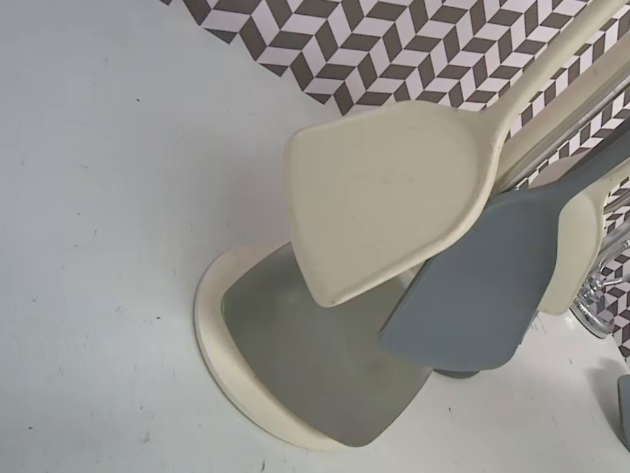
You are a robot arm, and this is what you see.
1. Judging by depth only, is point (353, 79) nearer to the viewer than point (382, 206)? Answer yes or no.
no
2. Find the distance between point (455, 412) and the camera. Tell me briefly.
About 38.3 cm.
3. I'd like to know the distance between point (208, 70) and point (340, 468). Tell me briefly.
It comes to 31.5 cm.
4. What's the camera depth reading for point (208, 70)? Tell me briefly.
46.7 cm or so.
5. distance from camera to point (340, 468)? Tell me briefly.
Point (340, 468) sits about 29.6 cm away.
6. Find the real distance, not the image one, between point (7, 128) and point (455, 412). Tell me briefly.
They're about 31.1 cm apart.
